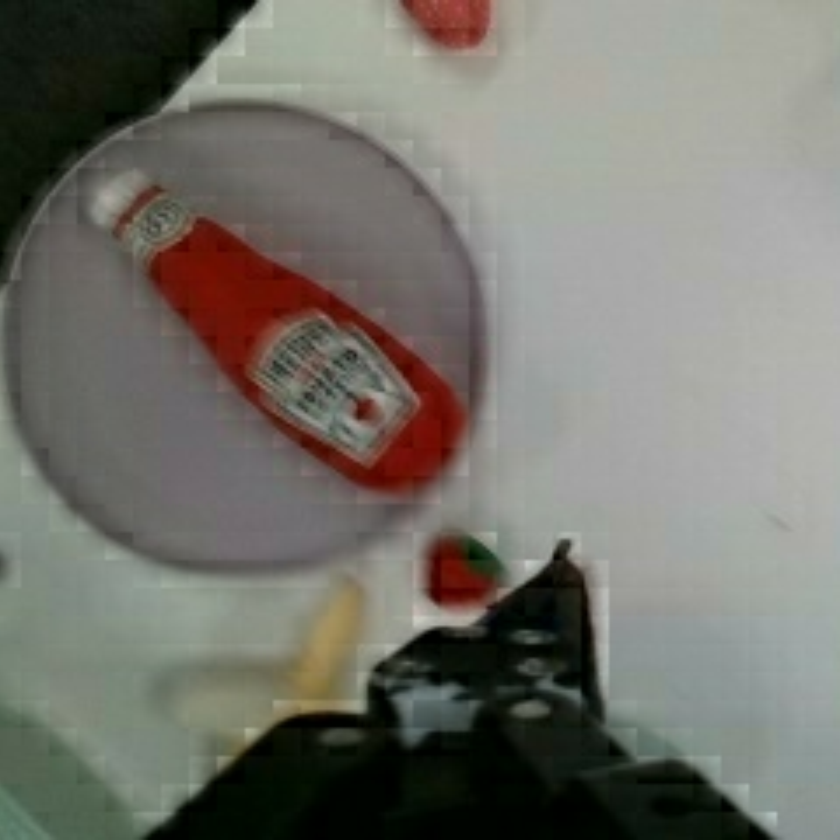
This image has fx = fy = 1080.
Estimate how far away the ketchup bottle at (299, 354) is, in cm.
48.6
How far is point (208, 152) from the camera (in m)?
0.498
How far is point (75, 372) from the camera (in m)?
0.500
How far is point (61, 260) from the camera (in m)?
0.498
